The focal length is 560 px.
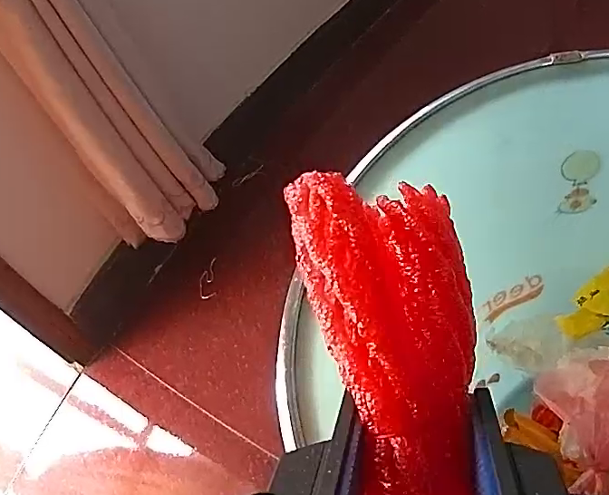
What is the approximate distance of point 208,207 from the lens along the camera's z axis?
98.7 centimetres

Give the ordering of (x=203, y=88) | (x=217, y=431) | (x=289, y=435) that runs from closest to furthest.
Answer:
(x=289, y=435), (x=217, y=431), (x=203, y=88)

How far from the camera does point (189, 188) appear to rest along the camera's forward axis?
0.954 metres

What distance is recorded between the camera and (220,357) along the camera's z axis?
93.6 centimetres

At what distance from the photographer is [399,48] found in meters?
1.336

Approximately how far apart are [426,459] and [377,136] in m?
1.098

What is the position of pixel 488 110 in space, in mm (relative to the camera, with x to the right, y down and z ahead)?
(70, -54, 205)

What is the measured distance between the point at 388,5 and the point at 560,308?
4.437 feet

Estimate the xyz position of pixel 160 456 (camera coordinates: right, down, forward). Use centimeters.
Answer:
(-24.9, 33.8, 86.3)

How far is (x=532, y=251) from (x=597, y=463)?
111mm

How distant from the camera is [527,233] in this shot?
0.254m

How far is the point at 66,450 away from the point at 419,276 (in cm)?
103.0

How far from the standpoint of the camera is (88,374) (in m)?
1.025

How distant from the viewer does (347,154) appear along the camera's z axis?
114.3 centimetres

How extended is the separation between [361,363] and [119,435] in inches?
36.85

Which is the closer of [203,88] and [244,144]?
[203,88]

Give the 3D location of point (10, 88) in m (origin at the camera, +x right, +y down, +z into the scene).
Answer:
(-0.469, -0.244, 0.763)

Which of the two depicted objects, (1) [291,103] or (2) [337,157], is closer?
(2) [337,157]

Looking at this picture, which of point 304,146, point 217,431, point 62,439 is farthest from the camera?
point 304,146

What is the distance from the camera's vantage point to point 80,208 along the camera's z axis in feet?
3.088

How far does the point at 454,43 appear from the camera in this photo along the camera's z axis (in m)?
1.283

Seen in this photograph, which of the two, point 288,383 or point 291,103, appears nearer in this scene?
point 288,383

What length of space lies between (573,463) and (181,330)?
2.837 feet
